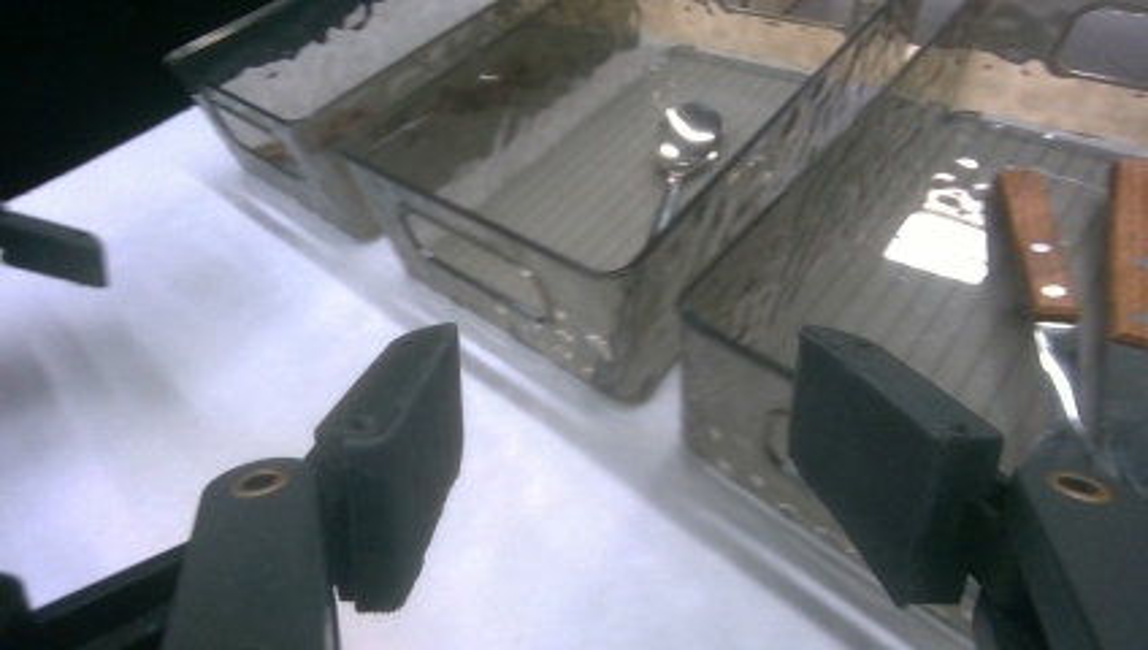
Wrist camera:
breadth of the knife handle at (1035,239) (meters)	0.018
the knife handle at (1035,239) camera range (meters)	0.245
